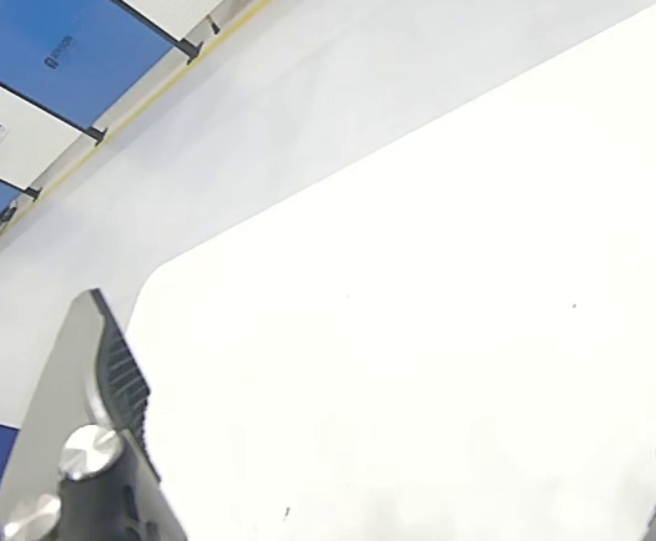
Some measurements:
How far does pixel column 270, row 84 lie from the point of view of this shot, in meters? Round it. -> Close to 2.94 meters.
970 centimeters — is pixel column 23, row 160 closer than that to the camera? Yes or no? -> Yes
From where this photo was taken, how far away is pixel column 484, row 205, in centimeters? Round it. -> The depth is 52 centimeters.
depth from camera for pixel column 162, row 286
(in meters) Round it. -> Estimated at 0.98 meters.
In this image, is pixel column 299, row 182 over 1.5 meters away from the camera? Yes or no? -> Yes
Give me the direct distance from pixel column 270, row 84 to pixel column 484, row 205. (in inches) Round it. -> About 102 inches.
